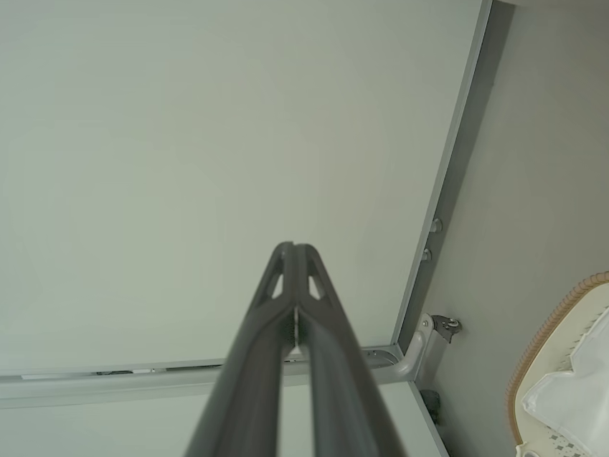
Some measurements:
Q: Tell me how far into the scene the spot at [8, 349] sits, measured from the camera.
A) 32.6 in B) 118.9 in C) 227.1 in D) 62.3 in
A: A
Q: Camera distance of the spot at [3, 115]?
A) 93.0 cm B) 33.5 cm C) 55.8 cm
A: C
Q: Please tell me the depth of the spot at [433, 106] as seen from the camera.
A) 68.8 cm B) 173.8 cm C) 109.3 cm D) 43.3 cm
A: A
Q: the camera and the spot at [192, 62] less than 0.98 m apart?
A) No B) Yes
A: B
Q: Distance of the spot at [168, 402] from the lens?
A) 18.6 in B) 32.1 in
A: B
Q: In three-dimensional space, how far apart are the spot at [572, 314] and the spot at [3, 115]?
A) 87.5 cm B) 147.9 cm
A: A
